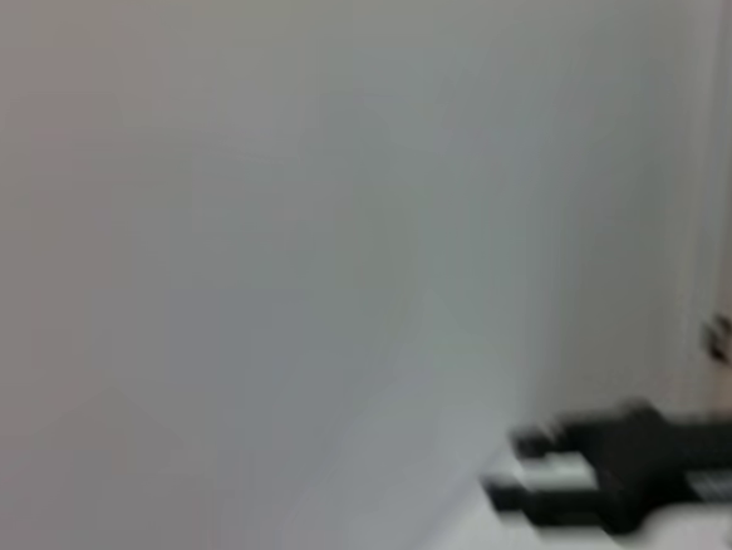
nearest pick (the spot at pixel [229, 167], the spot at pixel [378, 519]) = spot at pixel [229, 167]
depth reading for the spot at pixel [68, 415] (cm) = 29.0
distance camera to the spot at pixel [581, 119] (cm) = 56.3
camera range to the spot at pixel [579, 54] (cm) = 53.6
